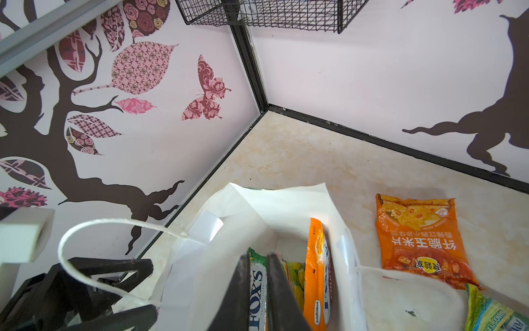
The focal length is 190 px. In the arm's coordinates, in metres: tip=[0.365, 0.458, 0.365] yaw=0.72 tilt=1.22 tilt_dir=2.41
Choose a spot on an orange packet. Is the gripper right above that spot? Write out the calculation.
Orange packet: pixel (316, 272)
Spot straight below the gripper: (311, 314)
Offset right in the picture ~ 0.025 m
Offset up in the picture ~ 0.034 m
Picture right, in the arm's axes = (cos(yaw), sin(yaw)) = (cos(0.72), sin(0.72)) = (0.752, 0.659)
Picture up, in the arm's axes = (-sin(yaw), cos(yaw)) = (-0.659, 0.752)
Move = offset right * picture right + offset up * picture up = 0.025 * (0.752, 0.659) + 0.034 * (-0.659, 0.752) = (-0.004, 0.042) m
Target = tip + move = (0.365, 0.458) + (-0.004, 0.042) = (0.361, 0.500) m
Distance to move = sqrt((-0.004)**2 + 0.042**2) = 0.042 m
Lined up (within 0.02 m)? 0.042 >= 0.02, so no
